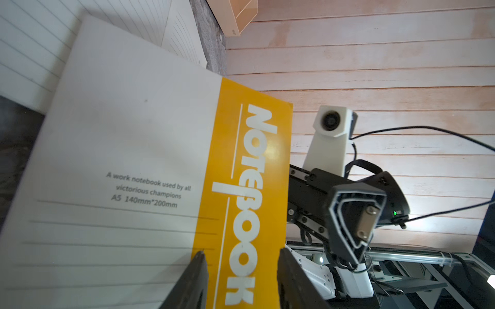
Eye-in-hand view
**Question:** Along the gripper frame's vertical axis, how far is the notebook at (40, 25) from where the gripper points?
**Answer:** Go 105 millimeters up.

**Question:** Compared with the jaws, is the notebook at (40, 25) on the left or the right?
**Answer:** Left, judging by the image.

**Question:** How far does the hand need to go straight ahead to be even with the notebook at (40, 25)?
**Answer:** Around 42 millimeters to go.

